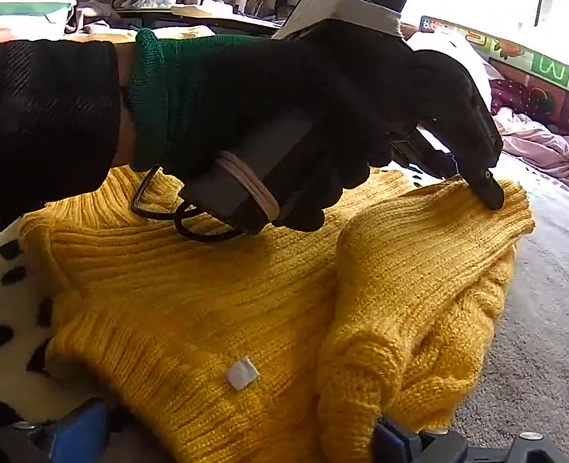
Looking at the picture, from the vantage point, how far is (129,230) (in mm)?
206

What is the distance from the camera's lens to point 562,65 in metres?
1.336

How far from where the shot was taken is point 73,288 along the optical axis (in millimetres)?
162

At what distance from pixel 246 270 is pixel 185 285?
3.1 centimetres

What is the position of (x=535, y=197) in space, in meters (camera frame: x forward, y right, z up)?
(0.700, 0.453, 0.077)

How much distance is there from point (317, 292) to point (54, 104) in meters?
0.137

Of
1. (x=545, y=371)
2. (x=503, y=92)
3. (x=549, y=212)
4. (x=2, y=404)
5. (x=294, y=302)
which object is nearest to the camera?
(x=2, y=404)

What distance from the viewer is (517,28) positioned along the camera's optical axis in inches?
59.14

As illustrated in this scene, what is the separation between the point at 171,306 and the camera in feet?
0.539

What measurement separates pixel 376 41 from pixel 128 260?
0.502 feet

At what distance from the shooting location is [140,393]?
5.10 inches

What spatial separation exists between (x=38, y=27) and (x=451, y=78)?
1.310 metres

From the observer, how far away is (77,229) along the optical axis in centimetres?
19.2

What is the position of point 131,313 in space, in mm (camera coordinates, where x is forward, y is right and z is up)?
(152, -56, -29)

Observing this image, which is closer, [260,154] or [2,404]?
[2,404]

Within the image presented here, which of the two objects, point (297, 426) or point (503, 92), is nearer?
point (297, 426)

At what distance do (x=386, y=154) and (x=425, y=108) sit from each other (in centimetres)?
3.3

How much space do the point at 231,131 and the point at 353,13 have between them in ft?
0.276

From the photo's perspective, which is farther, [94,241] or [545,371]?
[545,371]

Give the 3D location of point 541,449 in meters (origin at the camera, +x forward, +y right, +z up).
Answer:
(0.073, 0.056, -0.043)

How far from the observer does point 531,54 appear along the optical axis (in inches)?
55.41

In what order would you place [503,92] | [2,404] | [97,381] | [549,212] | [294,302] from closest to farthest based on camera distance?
1. [2,404]
2. [97,381]
3. [294,302]
4. [549,212]
5. [503,92]

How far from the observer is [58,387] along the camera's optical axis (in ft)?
0.463
